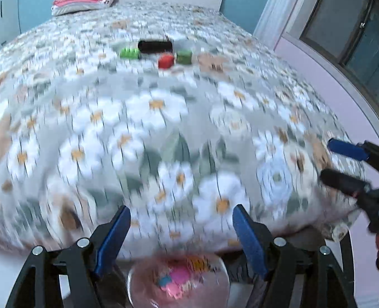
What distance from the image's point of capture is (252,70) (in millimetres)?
418

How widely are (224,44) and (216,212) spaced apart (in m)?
0.613

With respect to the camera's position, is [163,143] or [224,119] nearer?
[163,143]

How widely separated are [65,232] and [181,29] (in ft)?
2.495

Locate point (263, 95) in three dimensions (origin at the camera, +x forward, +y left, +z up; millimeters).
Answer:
(331, -161, 129)

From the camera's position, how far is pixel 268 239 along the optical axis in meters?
0.075

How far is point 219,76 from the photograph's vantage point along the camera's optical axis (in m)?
0.333

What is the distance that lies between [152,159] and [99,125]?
0.084m

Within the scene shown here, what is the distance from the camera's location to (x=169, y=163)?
0.604ft

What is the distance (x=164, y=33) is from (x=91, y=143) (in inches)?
20.65

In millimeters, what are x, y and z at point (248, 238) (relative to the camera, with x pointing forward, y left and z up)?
(85, -34, -48)

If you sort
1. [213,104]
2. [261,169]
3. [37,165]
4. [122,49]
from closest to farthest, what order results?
[37,165] < [261,169] < [213,104] < [122,49]

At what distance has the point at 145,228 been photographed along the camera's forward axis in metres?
0.170

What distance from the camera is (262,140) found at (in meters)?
0.232

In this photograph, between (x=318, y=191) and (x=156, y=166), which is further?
(x=318, y=191)

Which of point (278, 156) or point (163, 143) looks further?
point (278, 156)

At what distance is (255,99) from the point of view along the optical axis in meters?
0.302

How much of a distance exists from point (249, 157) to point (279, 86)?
1.113 ft

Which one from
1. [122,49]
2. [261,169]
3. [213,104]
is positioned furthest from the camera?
[122,49]

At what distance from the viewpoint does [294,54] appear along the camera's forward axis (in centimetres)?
126.7

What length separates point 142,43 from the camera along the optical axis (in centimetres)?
33.8

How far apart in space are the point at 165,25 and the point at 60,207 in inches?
30.43

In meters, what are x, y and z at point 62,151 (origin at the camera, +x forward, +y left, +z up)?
(0.160, 0.147, 0.006)
